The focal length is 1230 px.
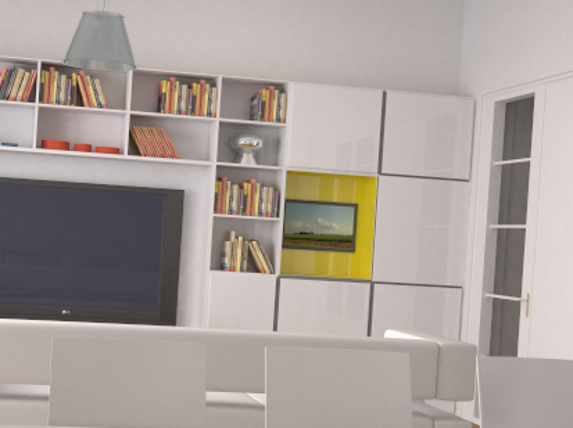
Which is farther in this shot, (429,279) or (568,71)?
(429,279)

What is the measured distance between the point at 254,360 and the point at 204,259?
156 inches

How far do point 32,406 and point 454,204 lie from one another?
5.17m

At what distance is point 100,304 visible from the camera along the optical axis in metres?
9.18

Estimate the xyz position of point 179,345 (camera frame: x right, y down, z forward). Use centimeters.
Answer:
(-33, 41, 378)

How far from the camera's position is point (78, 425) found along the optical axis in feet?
11.9

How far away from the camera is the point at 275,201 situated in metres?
9.33

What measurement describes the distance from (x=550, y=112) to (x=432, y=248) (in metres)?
1.65

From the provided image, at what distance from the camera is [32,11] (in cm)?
925

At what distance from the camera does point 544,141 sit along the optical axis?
27.7 ft

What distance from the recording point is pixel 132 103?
933cm

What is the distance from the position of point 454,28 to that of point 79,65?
369 cm

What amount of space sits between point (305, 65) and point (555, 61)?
7.07 feet

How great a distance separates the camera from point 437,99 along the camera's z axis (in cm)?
959

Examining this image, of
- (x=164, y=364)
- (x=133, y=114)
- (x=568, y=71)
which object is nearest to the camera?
(x=164, y=364)

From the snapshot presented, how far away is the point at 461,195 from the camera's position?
9639 mm

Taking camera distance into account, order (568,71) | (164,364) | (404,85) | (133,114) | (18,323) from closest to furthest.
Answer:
1. (164,364)
2. (18,323)
3. (568,71)
4. (133,114)
5. (404,85)

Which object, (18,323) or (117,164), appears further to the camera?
(117,164)

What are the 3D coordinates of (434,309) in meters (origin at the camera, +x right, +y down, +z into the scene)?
(1.15, 0.74, 9.57)

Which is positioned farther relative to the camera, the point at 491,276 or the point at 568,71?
the point at 491,276

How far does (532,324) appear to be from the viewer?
8.41 metres

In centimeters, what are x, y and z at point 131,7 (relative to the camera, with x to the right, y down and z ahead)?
(-119, -158, 943)

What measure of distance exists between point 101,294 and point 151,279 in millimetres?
394
